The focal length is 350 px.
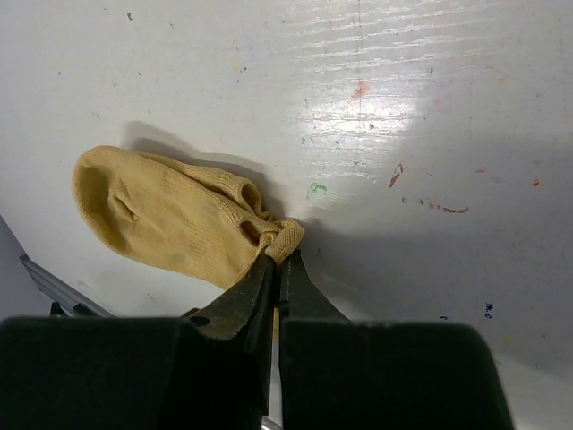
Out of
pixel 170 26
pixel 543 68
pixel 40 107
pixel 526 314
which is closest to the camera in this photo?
pixel 543 68

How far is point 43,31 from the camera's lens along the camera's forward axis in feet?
0.61

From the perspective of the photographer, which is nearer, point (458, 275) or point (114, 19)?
point (458, 275)

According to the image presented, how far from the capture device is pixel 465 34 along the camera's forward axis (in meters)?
0.08

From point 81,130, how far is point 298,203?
0.536 feet

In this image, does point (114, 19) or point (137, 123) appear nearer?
point (114, 19)

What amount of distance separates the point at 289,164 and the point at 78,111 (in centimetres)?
15.6

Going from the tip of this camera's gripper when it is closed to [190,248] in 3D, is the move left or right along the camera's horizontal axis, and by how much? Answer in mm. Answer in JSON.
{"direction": "left", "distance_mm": 48}

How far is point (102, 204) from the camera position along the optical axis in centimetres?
19.5

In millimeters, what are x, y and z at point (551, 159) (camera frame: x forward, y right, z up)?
(81, 60, 12)

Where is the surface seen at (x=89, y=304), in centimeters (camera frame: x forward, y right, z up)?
(45.5, -26.6, -11.9)

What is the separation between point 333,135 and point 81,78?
0.508 ft

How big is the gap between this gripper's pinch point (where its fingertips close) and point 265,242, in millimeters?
13

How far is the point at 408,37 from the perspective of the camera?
86mm

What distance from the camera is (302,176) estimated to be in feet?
0.42

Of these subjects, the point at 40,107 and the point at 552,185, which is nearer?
the point at 552,185

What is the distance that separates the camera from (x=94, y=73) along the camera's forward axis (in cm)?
17.7

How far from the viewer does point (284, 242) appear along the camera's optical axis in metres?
0.14

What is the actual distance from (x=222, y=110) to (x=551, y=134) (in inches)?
4.16

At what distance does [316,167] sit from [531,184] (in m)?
0.06

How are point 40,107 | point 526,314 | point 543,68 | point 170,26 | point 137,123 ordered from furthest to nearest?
point 40,107 → point 137,123 → point 170,26 → point 526,314 → point 543,68

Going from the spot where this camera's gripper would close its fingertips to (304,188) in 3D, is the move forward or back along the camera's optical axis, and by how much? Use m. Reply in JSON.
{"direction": "back", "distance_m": 0.018}

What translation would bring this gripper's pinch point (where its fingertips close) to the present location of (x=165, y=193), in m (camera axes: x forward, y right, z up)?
(0.015, -0.055, 0.028)

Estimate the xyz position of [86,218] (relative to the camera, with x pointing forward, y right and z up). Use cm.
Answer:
(19.2, -11.4, -0.3)

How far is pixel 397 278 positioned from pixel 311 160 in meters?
0.05

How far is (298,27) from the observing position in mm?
101

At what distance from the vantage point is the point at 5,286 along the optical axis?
578mm
